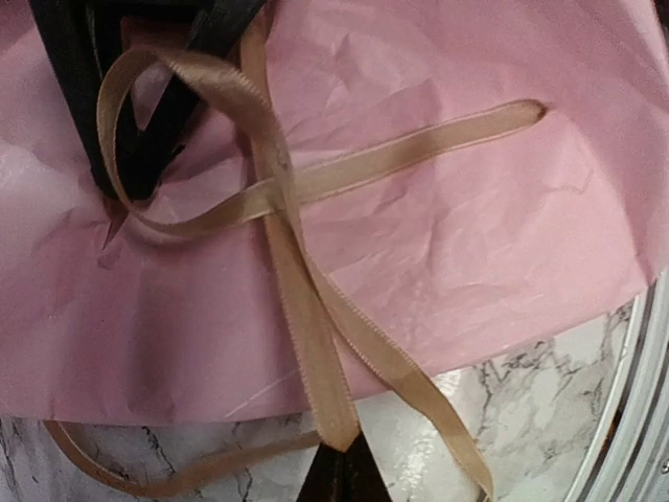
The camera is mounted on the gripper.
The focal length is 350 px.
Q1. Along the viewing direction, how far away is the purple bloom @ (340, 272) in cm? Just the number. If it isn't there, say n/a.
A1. n/a

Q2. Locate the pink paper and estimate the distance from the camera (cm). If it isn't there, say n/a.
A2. (470, 230), 9.5 cm

